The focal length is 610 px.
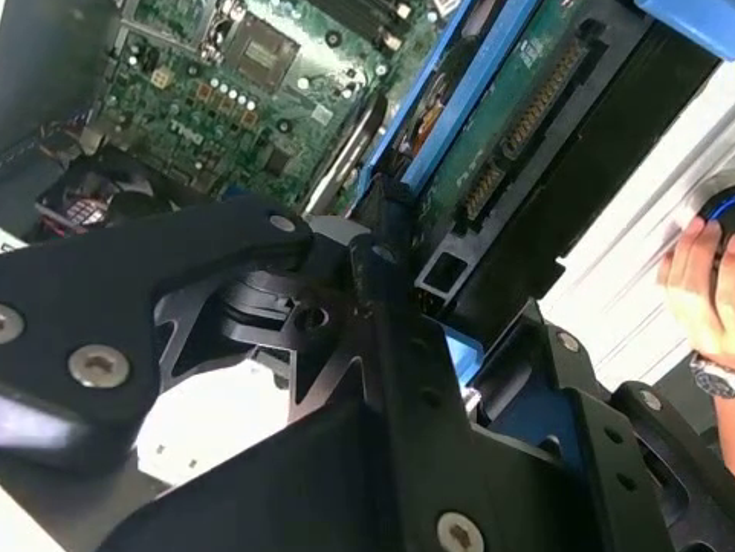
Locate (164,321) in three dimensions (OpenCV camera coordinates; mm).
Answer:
(-30, 7, 93)

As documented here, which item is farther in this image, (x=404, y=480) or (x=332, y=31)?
(x=332, y=31)

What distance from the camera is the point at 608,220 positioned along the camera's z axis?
0.489 meters

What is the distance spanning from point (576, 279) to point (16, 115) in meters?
0.431

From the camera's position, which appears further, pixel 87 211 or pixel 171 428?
pixel 171 428

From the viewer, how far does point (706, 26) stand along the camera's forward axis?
95 millimetres

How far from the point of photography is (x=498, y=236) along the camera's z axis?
12.3cm

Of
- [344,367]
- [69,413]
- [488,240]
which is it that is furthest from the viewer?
[488,240]

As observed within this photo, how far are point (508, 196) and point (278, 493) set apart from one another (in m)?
0.075

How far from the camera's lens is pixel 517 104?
0.370ft

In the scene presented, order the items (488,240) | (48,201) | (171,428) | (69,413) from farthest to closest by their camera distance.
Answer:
1. (171,428)
2. (48,201)
3. (488,240)
4. (69,413)

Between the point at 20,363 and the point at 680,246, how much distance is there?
47.7 centimetres

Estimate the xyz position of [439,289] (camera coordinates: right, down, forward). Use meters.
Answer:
(0.016, 0.003, 0.129)

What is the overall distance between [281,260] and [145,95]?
1.314 ft

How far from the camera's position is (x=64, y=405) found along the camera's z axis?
0.206 ft

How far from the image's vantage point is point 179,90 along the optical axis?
45.1 centimetres

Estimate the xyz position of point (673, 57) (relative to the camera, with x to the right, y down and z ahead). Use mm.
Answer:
(53, -38, 102)

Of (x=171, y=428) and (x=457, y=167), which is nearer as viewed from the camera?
(x=457, y=167)

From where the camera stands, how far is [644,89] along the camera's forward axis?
10.5 centimetres

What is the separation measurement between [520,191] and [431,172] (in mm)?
35

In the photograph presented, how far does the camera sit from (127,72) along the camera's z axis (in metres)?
0.448

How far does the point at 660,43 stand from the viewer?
10.1 cm

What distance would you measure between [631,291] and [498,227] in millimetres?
450
